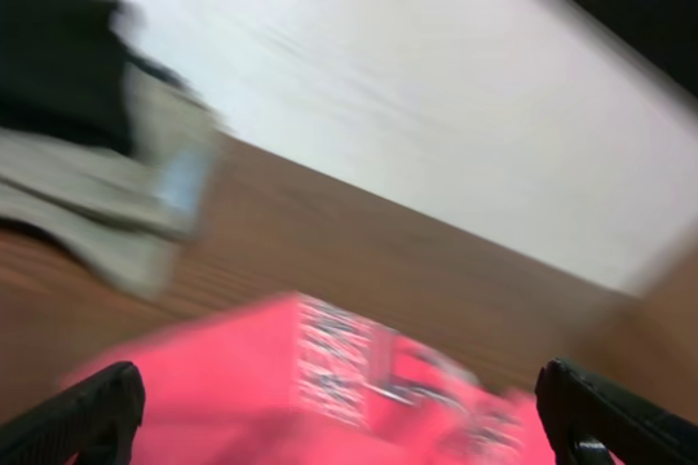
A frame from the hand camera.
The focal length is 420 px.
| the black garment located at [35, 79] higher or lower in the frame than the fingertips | higher |
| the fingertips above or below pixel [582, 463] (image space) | above |
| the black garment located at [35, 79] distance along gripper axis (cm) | 22 |
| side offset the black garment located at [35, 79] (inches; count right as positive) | -8 |
